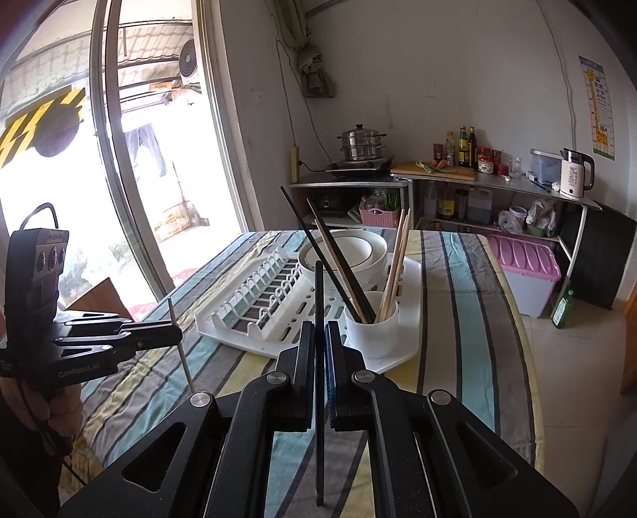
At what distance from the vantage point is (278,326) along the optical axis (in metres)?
0.385

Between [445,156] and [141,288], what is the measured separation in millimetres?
1871

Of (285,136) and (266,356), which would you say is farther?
(285,136)

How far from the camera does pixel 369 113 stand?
1410mm

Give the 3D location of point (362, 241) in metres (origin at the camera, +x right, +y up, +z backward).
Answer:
(0.083, 0.047, -0.437)

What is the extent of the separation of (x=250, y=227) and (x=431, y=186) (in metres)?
1.127

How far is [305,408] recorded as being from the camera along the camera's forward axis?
6.9 centimetres

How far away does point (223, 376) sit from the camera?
31.5 centimetres

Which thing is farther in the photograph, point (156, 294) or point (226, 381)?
point (156, 294)

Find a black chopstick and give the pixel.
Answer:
[319,359]

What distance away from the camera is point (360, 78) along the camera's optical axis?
128.8 cm

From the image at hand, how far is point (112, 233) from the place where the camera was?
818mm

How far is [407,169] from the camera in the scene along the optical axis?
1126mm

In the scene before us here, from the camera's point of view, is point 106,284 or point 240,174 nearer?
point 106,284

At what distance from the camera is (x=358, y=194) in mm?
1525

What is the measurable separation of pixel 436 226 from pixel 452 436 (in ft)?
5.352

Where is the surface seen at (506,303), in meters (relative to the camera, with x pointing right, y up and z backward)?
(0.328, -0.061, -0.327)

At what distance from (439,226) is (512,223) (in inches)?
20.10
